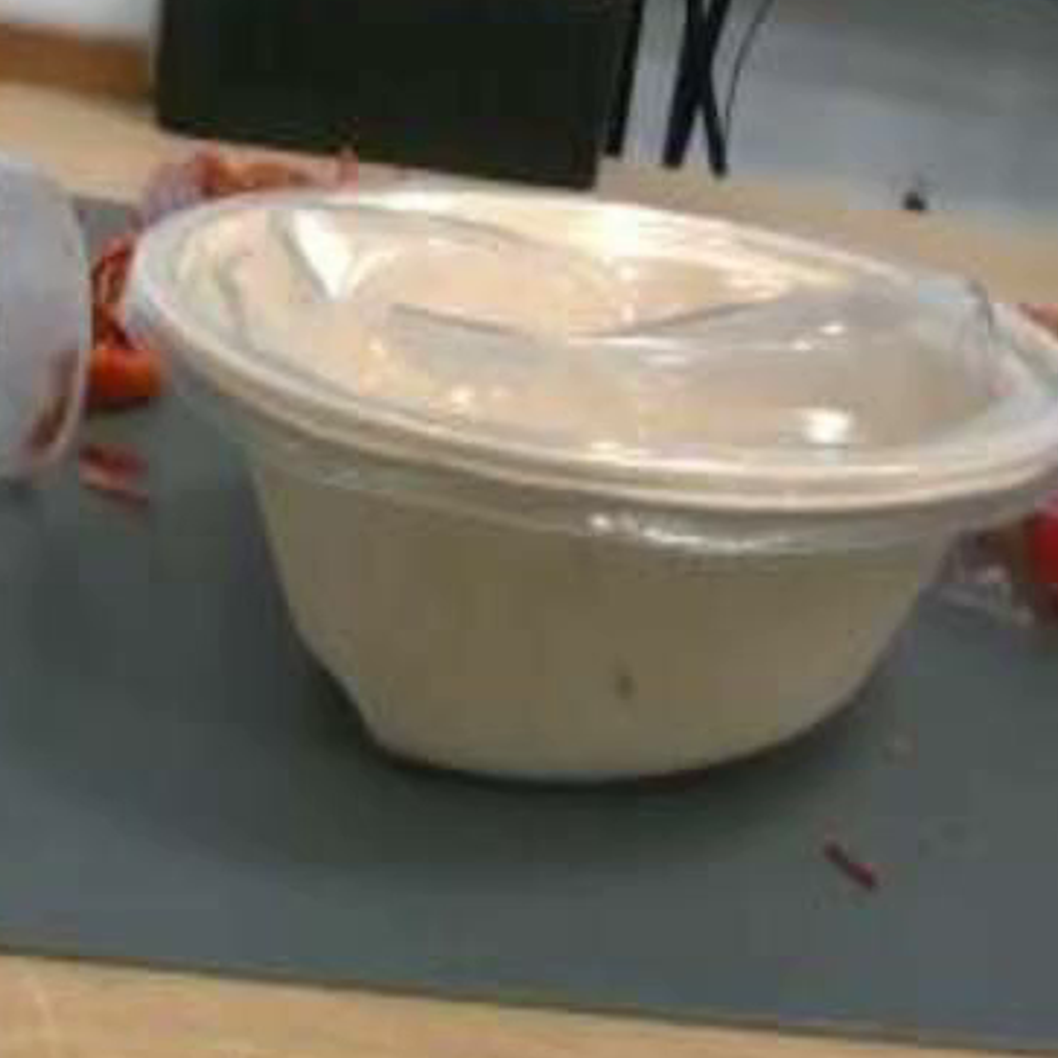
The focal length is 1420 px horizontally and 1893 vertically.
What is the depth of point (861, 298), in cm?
33.3
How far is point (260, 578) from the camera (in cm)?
33.9
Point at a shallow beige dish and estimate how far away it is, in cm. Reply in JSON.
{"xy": [616, 476], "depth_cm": 21.8}
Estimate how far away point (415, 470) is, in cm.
22.0
